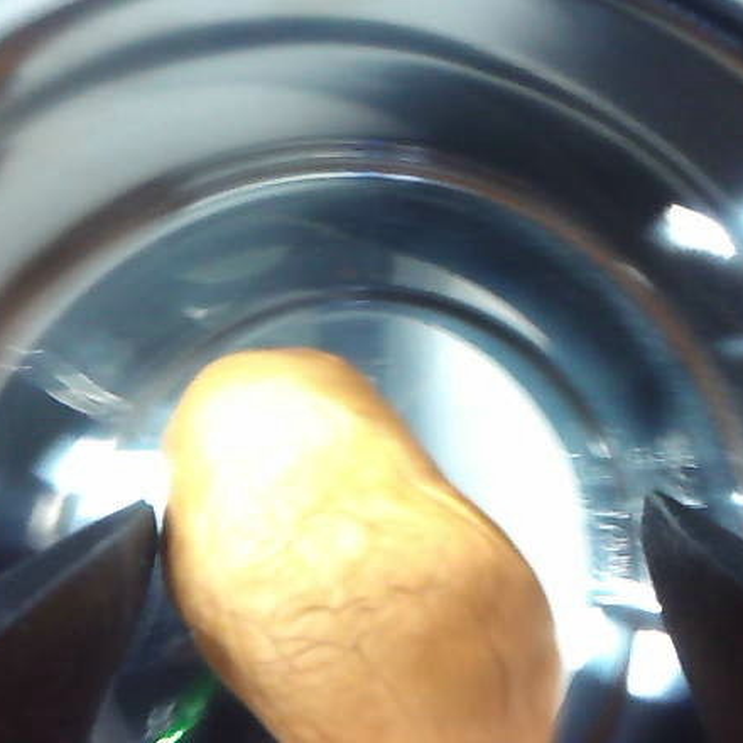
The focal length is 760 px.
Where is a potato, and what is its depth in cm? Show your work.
Pixel: (347, 591)
Edges: (228, 685), (452, 486)
Span in pixels = √((452 - 228)² + (685 - 486)²) = 300 px
Physical span ≈ 4.3 cm
Depth = focal length × physical span / span in pixels = 760 × 4.3 / 300 = 10.9 cm
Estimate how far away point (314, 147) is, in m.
0.170
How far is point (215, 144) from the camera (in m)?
0.160
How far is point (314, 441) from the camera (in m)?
0.116
